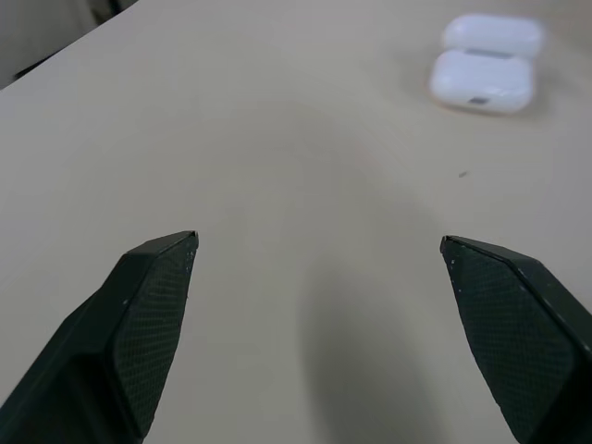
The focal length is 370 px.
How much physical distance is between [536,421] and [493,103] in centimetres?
17.8

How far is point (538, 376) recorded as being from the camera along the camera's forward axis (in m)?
0.06

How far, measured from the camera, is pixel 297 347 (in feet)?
0.44

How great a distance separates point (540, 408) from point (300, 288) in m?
0.09

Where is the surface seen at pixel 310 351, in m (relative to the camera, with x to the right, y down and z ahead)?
(0.005, 0.047, 0.132)

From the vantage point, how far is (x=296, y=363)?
13.0 centimetres

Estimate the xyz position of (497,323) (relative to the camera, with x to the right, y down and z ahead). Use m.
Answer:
(0.042, 0.021, 0.075)

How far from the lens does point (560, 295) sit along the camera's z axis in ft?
0.21

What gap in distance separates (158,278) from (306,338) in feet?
0.25

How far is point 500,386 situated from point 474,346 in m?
0.01

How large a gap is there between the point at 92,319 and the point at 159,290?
15mm

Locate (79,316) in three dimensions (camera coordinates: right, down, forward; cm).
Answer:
(-3.7, 1.6, 6.1)

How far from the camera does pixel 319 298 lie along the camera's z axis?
0.14m

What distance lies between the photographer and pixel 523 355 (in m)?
0.07

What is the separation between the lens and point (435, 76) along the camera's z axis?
8.04 inches

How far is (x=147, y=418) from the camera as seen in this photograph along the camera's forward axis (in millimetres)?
68

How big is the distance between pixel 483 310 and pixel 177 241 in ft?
0.24

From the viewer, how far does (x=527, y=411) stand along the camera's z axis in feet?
0.21
